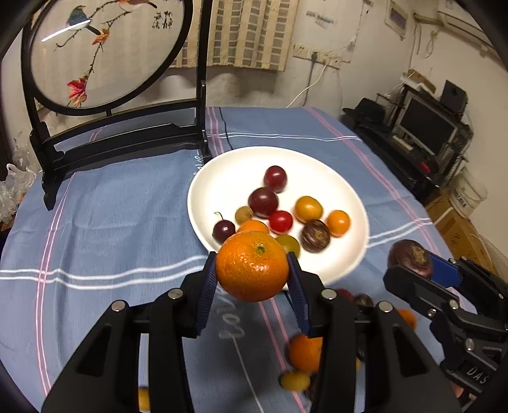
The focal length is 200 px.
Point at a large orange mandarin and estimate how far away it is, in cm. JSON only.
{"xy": [252, 265], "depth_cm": 9.6}
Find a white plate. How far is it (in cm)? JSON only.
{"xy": [222, 178], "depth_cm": 29.7}
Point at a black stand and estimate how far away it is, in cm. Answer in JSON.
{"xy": [121, 140], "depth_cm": 28.7}
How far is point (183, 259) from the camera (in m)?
0.213
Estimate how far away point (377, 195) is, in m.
0.339
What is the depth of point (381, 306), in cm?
6.1
